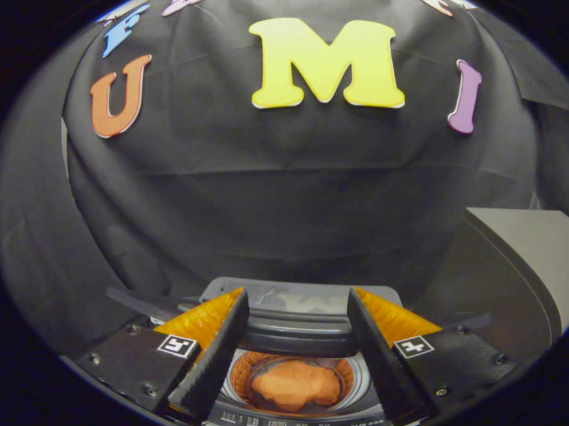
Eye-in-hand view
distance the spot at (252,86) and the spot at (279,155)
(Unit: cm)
20.9 centimeters
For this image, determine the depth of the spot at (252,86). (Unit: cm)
39.6 centimeters
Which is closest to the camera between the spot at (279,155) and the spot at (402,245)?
The spot at (279,155)
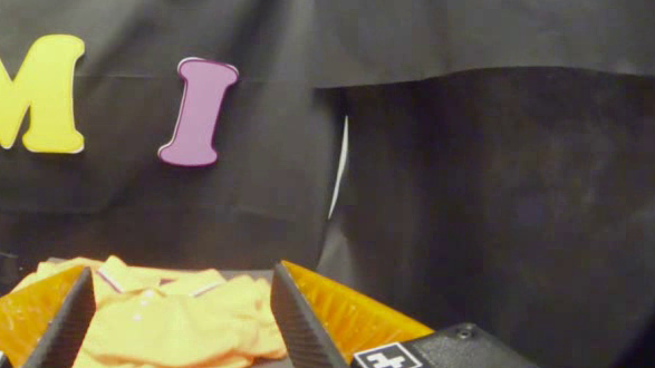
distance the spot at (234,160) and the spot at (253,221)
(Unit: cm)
18.6 centimeters
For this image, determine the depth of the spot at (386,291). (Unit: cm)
75.5 centimeters
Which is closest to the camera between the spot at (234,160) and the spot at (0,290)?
The spot at (0,290)
